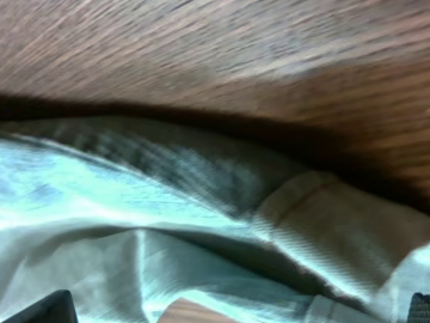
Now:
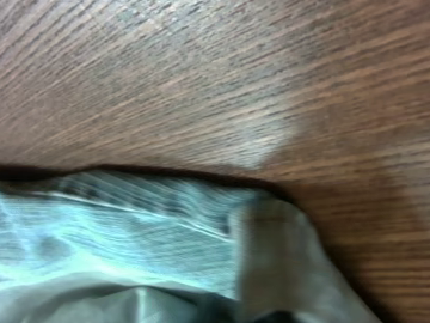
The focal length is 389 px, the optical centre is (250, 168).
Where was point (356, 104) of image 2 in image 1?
out of view
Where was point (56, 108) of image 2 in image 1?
[20, 14]
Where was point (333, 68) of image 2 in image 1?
out of view
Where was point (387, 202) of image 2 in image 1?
[374, 100]
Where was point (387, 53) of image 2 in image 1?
out of view
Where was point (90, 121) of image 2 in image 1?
[56, 27]
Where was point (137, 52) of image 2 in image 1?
out of view
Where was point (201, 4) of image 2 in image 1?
out of view
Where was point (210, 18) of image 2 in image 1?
out of view
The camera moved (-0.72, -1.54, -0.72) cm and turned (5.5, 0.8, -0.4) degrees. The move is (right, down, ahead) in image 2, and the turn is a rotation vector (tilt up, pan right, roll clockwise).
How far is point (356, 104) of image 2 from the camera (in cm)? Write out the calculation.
Match in image 1: out of view, so can't triangulate
Depth ≈ 8.2 cm
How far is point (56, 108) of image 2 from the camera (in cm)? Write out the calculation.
Match in image 1: (20, 14)
Lens distortion: small
Without the rotation = (20, 14) rotated by (-5.5, -0.8, 0.4) degrees = (21, 53)
Shift in y = 53 - 108 = -55 px
Pixels from centre = 53 - 168 = -115 px
Depth = (focal length · move down - pixels from centre · move ahead) / shift = (389 · (-1.54) - (-115) · (-0.72)) / (-55) = (-599.06 - 82.8) / (-55) = -681.86 / (-55) = 12.4 cm
